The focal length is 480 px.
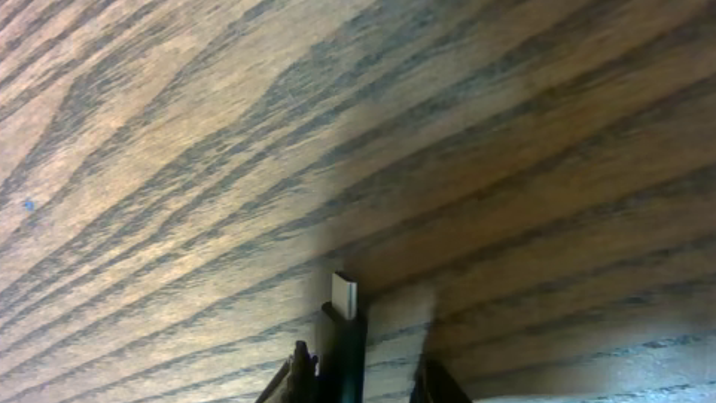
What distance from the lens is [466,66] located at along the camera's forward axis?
7.2 centimetres

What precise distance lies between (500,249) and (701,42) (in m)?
0.040

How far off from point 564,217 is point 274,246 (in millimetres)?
55

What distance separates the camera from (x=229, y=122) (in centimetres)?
9.2

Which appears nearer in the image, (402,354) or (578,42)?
(578,42)

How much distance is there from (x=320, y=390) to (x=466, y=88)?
62 millimetres

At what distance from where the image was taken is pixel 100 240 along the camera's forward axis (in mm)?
119

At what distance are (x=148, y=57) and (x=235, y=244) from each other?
40mm

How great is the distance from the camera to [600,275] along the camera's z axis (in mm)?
75

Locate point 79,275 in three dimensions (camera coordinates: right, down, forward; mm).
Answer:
(-72, 19, 127)

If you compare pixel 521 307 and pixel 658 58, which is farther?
pixel 521 307

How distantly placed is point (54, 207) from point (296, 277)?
67mm

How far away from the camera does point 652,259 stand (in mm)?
71

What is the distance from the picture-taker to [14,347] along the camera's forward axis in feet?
0.506

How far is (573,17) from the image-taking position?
0.210 feet

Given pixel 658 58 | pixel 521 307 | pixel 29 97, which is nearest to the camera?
pixel 658 58

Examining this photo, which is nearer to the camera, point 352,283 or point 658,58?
point 658,58

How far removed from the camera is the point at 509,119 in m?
0.072

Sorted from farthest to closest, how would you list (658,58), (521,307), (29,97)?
(29,97)
(521,307)
(658,58)

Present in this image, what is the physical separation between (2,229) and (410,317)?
115 millimetres

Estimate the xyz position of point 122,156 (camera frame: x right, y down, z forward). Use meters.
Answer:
(-0.051, -0.010, 0.106)

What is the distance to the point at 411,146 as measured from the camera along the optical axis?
80 millimetres

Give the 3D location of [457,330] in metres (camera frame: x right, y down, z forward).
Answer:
(0.019, 0.024, 0.089)
